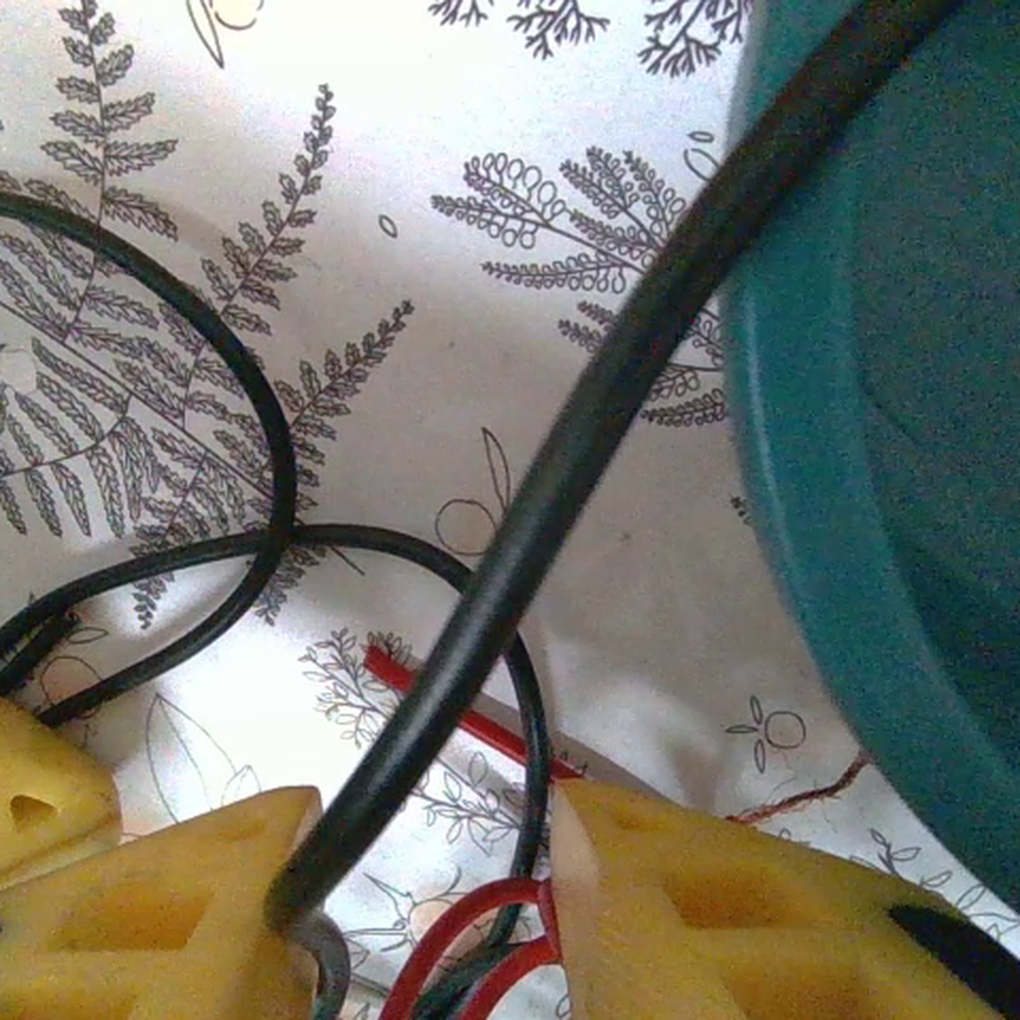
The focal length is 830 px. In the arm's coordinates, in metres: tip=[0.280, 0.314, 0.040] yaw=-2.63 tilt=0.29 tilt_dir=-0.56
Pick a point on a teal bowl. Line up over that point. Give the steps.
Teal bowl: pixel (933, 468)
Going straight down, the gripper lands at: (461, 725)
Error right in the image: about 0.057 m
Error up in the image: about 0.038 m
Image right, in the arm's axes = (cos(yaw), sin(yaw)) = (cos(-2.63), sin(-2.63)) = (-0.872, -0.490)
Image up, in the arm's axes = (-sin(yaw), cos(yaw)) = (0.490, -0.872)
Move = error right * image right + error up * image up = 0.057 * (-0.872, -0.490) + 0.038 * (0.490, -0.872) = (-0.031, -0.061) m
Goal = tip + move = (0.280, 0.314) + (-0.031, -0.061) = (0.249, 0.253) m
Distance to move = sqrt((-0.031)^2 + (-0.061)^2) = 0.068 m
Lined up to begin with (within 0.02 m)? 0.068 >= 0.02, so no
